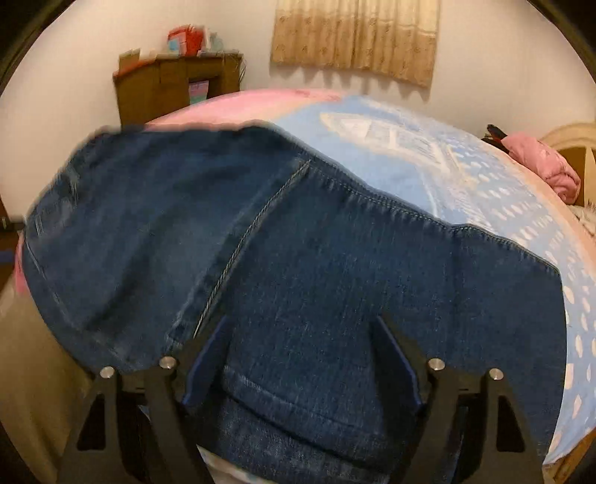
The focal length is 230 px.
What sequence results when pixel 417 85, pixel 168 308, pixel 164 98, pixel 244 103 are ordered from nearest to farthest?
1. pixel 168 308
2. pixel 244 103
3. pixel 164 98
4. pixel 417 85

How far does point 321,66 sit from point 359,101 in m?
1.463

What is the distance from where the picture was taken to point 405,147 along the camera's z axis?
0.379 meters

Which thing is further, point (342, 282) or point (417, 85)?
point (417, 85)

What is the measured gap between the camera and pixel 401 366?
72mm

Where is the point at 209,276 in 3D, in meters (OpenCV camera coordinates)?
(-0.048, 0.012, 0.115)

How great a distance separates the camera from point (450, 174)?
1.052 feet

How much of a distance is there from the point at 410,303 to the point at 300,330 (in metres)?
0.064

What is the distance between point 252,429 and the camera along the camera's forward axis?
70 mm

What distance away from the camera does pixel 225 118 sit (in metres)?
0.327

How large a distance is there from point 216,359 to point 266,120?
0.386 m

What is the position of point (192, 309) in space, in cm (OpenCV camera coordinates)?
(-5.4, 2.8, 10.3)

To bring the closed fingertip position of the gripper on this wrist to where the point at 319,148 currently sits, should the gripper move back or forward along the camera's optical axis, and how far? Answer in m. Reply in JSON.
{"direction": "forward", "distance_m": 0.162}

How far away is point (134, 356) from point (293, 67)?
249.7 cm

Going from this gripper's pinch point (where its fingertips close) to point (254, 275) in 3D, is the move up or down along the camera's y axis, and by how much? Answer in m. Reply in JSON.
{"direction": "up", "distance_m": 0.026}

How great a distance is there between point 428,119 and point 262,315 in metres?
1.351

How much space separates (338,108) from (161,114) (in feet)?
4.531

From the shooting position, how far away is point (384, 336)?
0.297 feet

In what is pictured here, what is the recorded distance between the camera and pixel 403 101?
1648 millimetres

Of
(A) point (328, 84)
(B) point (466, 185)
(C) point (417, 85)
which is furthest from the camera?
(A) point (328, 84)

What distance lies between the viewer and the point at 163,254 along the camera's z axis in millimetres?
123

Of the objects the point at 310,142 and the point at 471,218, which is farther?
the point at 310,142

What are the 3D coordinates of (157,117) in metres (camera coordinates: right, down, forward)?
(-1.004, -0.975, 1.152)

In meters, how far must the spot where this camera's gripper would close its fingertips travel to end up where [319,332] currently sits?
0.027

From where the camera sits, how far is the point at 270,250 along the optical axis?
13.0 cm

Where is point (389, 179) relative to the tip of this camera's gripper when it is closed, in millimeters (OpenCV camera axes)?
(108, -128, 119)

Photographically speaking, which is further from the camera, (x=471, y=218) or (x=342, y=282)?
(x=471, y=218)
